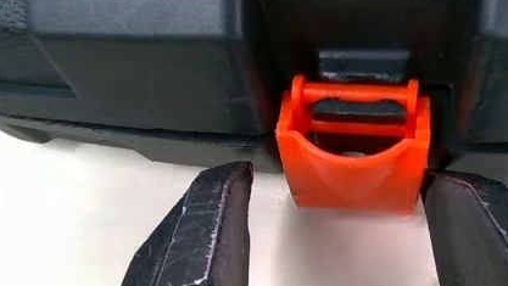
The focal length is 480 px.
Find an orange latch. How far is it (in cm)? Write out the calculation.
Position in the image: (380, 180)
Edges: (277, 140), (428, 148)
Size in the image = sqrt((428 - 277)**2 + (148 - 140)**2) = 151 px
Actual size ~ 2.7 cm
Depth = focal length * actual size / size in the image = 480 * 2.7 / 151 = 8.6 cm
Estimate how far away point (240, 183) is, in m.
0.094
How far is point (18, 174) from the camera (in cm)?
13.7
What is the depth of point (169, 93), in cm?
8.4
